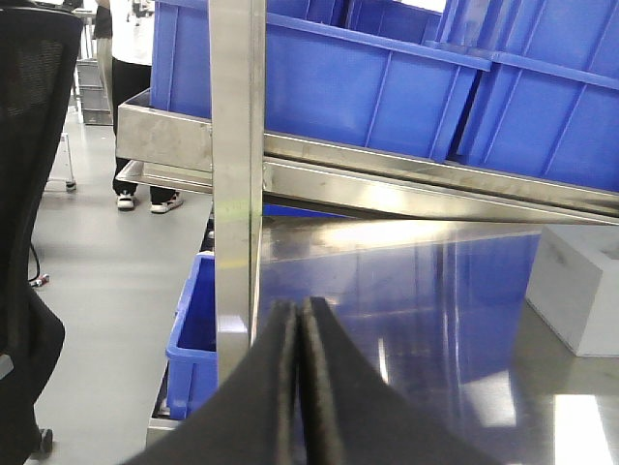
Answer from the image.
1. i need the depth for the black chair at column 29, row 193
0.700 meters.
2. i need the depth for the spot at pixel column 239, row 249
0.637 meters.
3. i need the depth for the spot at pixel column 506, row 201
0.683 meters.
4. i need the depth for the spot at pixel column 252, row 383
0.079 meters.
5. i need the depth for the spot at pixel column 458, row 51
0.782 meters.
6. i need the depth for the spot at pixel column 375, row 343
0.384 meters.
7. What's the depth of the spot at pixel column 372, row 54 in this frame?
0.656 meters.
8. what's the real distance the spot at pixel column 458, row 51 to the black chair at column 29, row 193
0.701 meters.
